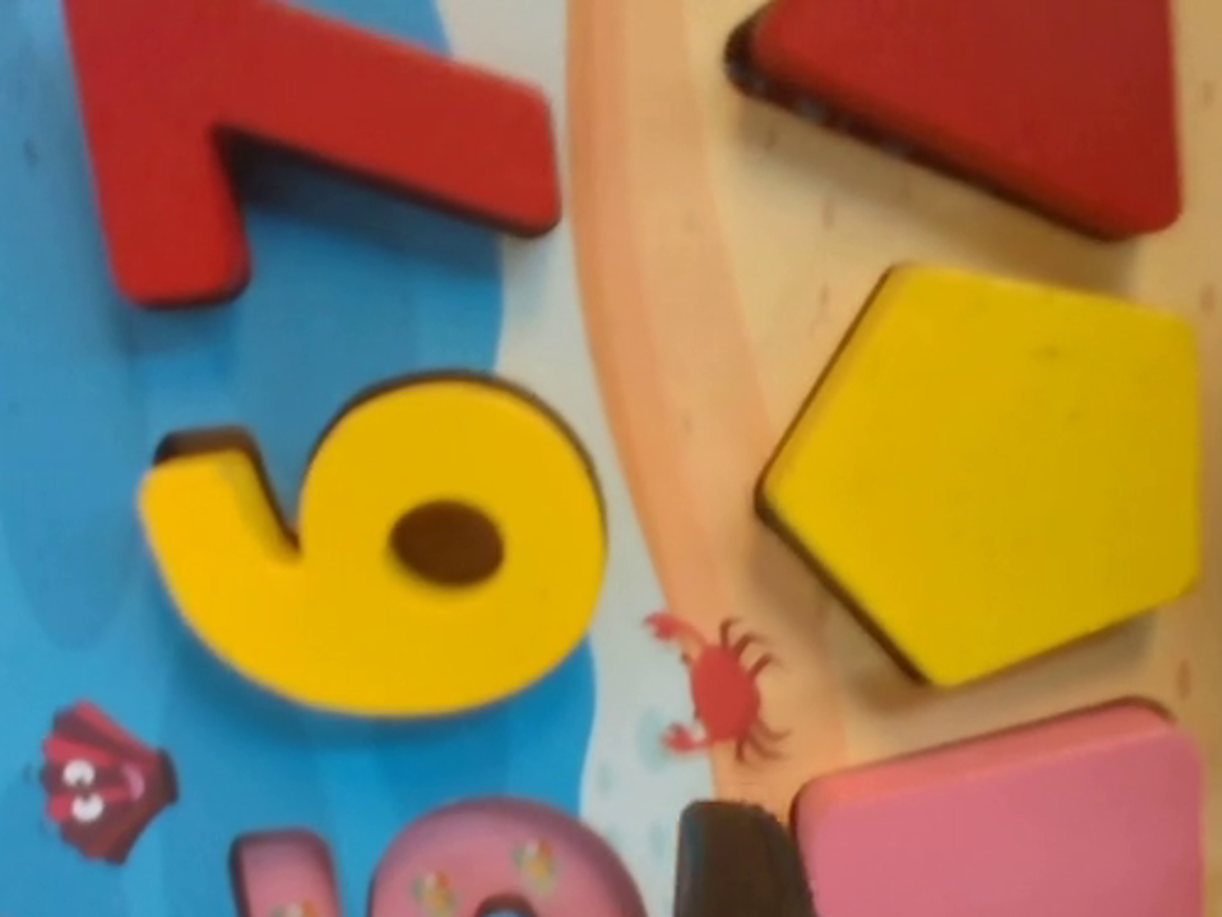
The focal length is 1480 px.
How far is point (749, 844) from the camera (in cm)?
10.4
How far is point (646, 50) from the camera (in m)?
0.12
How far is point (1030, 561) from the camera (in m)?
0.12
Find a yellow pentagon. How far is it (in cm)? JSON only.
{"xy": [983, 475], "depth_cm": 12.3}
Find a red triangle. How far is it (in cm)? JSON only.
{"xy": [1044, 99], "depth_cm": 11.6}
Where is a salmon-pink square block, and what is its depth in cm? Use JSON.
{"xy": [1010, 879], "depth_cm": 13.0}
